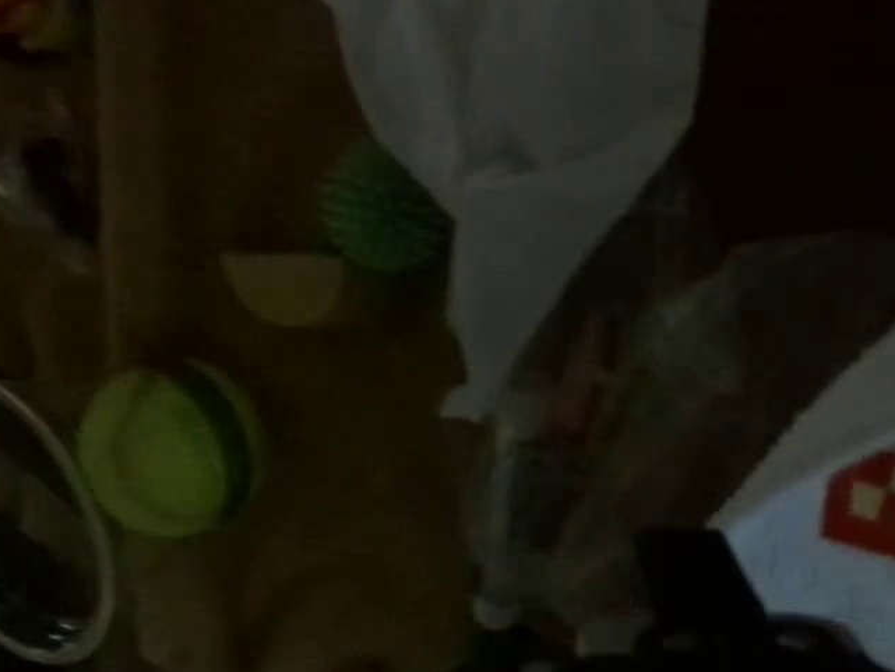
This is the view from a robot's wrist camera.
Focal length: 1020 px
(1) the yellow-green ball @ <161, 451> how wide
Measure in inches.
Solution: 2.4in.
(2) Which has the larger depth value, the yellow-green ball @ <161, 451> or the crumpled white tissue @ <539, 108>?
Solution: The yellow-green ball.
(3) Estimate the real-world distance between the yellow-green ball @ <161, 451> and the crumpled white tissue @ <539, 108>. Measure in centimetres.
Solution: 17.4cm.
